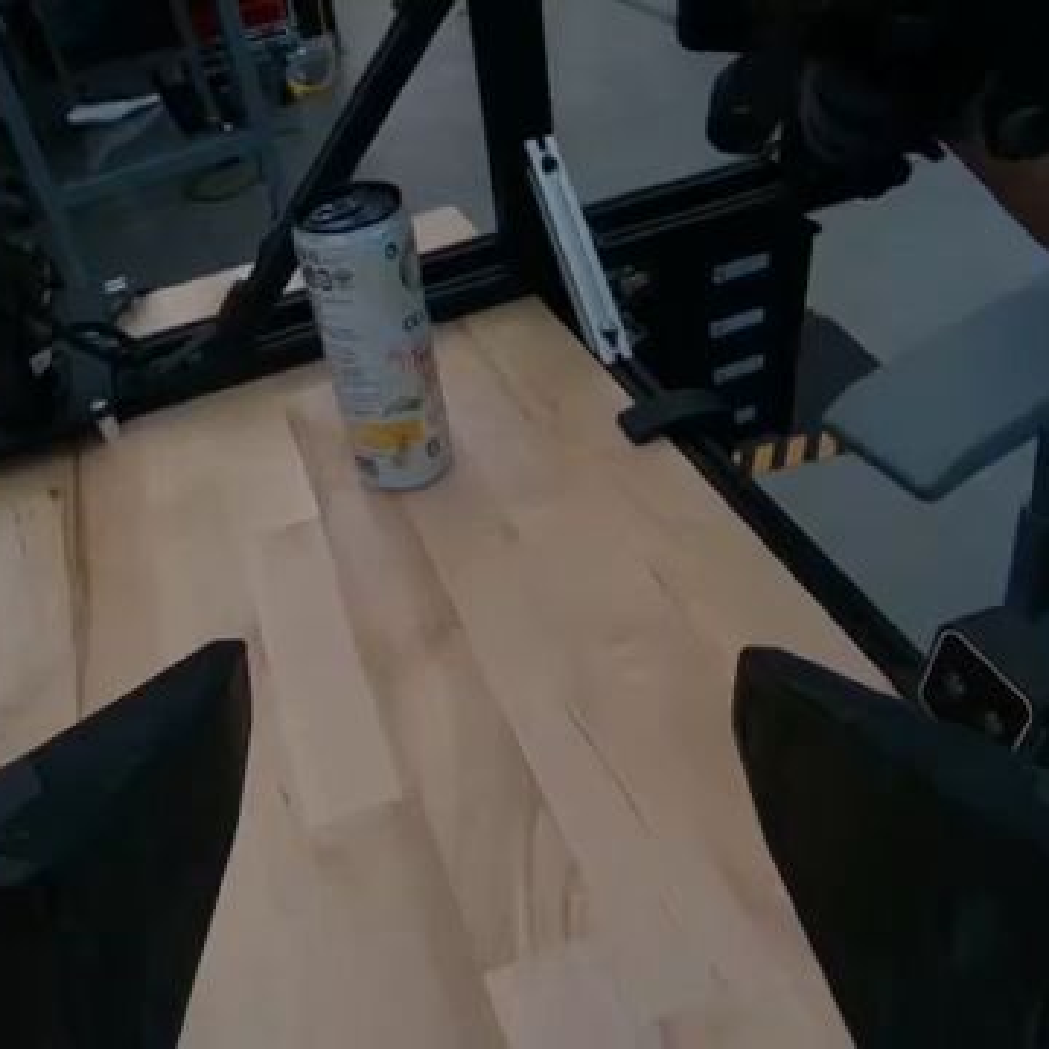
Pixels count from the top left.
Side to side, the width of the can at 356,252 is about 2.2 inches.
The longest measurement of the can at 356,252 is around 6.2 inches.
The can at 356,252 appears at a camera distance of 17.1 inches.
